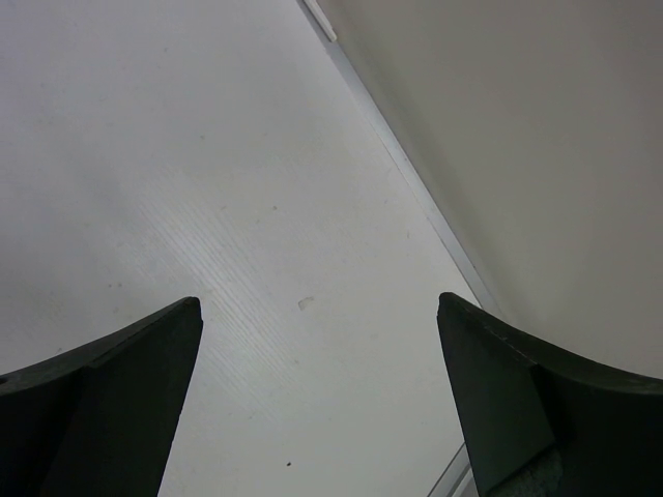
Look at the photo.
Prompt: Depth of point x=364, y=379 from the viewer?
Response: About 0.418 m.

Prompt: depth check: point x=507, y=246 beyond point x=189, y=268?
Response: Yes.

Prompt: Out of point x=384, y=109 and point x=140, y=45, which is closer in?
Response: Going with point x=140, y=45.

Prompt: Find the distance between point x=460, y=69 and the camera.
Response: Somewhere near 0.373 m.

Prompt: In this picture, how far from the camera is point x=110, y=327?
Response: Around 0.308 m.

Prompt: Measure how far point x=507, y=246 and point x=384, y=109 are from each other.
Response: Estimated: 0.212 m.

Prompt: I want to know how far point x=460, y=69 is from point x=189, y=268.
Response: It's about 0.299 m.

